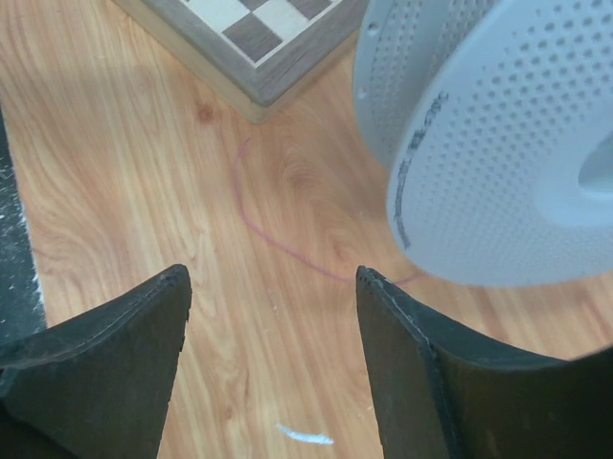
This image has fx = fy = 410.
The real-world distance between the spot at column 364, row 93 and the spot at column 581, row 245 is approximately 12.1 centimeters.
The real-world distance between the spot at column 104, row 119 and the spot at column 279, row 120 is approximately 11.3 centimeters.
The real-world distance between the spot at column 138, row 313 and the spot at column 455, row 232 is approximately 12.6 centimeters.
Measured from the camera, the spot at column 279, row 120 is 28.9 centimeters away.
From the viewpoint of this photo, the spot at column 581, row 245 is 19.1 centimeters away.
